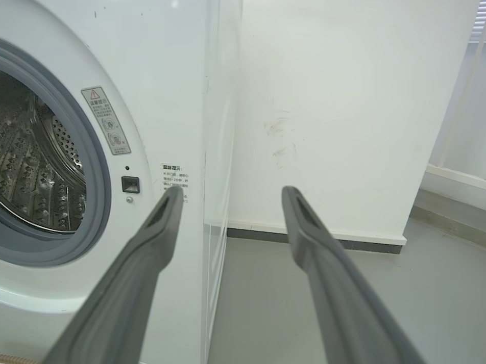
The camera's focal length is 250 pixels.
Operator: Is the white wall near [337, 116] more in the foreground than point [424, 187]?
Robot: Yes
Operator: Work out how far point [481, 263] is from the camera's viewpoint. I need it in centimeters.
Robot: 101.9 centimeters
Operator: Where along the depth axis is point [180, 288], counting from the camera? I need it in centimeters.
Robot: 36.6 centimeters
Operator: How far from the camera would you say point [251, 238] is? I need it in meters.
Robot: 1.054 meters
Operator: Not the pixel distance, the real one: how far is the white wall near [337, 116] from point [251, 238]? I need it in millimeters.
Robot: 567 millimeters
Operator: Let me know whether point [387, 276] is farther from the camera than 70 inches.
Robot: No
